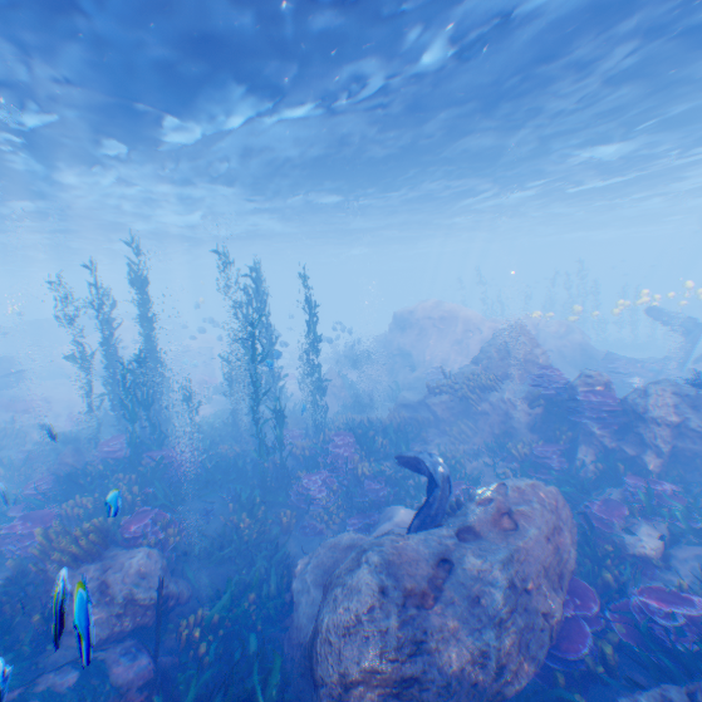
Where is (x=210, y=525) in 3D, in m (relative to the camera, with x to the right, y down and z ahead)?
(-4.03, 4.98, 11.20)

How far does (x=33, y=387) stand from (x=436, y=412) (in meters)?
26.3

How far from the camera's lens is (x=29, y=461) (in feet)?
52.8

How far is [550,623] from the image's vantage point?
6.55 m

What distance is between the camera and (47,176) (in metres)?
17.7

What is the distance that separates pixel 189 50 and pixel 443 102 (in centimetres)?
857

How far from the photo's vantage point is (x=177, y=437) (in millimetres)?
17887

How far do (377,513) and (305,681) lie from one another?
18.1ft

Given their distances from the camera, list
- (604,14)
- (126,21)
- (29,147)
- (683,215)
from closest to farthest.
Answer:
(126,21) → (604,14) → (29,147) → (683,215)

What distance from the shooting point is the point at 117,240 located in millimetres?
33726

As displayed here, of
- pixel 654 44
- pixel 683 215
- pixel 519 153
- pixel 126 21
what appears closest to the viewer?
pixel 126 21

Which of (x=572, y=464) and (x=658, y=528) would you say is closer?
(x=658, y=528)

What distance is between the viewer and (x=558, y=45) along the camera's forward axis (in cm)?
1168

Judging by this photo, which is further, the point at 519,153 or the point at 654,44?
the point at 519,153

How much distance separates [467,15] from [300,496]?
13.9 metres

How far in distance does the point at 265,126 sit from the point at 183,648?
15829 millimetres

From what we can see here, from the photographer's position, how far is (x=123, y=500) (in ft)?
34.7

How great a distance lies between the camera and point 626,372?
2009 cm

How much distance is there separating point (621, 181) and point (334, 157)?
21.6 m

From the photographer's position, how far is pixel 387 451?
579 inches

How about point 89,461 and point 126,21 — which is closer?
point 126,21

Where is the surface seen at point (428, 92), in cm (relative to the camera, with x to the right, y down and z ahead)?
(254, -856, 1357)

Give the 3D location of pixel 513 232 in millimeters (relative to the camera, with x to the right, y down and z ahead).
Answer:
(19552, -14306, 50107)
